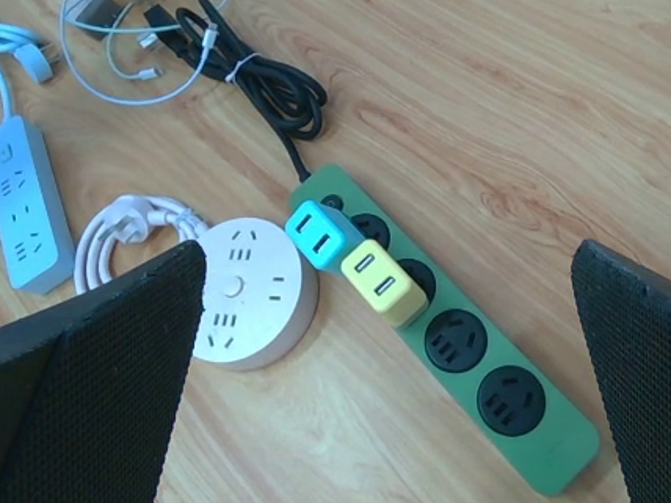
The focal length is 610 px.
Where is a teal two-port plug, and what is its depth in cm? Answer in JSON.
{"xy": [323, 234], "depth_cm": 34.7}
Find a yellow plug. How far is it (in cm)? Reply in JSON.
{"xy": [386, 285], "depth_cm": 32.5}
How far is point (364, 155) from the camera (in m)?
0.458
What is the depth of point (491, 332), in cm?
34.8
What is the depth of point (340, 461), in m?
0.366
